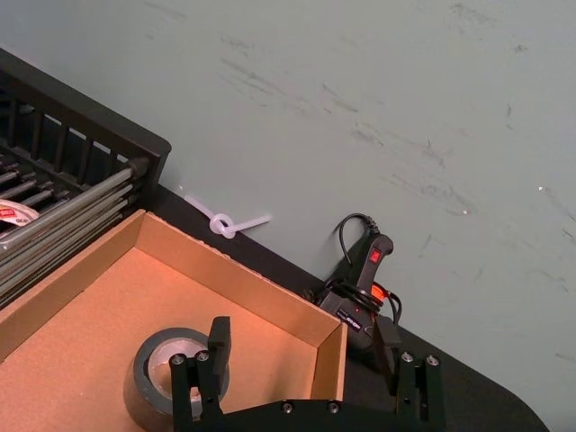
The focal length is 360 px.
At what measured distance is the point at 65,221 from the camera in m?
0.216

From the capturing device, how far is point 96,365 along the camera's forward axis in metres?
0.224

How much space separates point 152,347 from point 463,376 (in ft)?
1.123

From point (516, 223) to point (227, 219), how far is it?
0.940ft

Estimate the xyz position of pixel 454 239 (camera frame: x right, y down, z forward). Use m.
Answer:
(0.162, 0.018, 0.347)

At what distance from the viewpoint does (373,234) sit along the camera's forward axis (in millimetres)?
353

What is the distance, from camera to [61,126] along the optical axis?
289mm

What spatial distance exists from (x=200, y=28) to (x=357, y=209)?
22.7 centimetres

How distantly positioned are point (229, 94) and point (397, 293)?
0.274 m

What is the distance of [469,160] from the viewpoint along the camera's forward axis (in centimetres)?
31.3

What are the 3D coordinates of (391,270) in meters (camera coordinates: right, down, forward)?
(0.109, 0.053, 0.379)

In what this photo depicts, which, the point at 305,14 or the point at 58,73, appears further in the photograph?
the point at 58,73

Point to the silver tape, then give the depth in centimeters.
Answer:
(157,382), 22.2 centimeters

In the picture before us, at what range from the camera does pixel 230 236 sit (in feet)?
1.272

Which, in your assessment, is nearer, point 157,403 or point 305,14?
point 157,403

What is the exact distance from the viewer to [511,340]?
0.379m

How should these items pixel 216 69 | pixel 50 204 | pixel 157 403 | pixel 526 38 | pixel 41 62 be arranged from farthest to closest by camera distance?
pixel 41 62 > pixel 216 69 > pixel 50 204 > pixel 526 38 > pixel 157 403

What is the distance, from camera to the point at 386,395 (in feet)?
1.040
